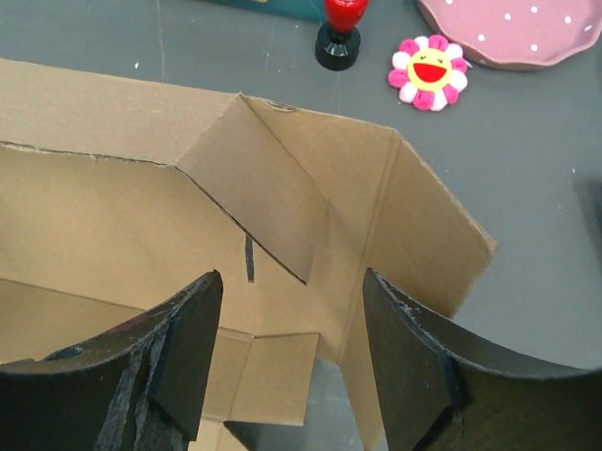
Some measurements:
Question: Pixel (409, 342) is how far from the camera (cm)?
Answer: I'd say 9.0 centimeters.

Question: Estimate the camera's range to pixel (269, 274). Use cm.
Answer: 22.5 centimeters, roughly.

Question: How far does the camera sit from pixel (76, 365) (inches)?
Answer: The camera is 2.5 inches from pixel (76, 365).

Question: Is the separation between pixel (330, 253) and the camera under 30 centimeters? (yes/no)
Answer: Yes.

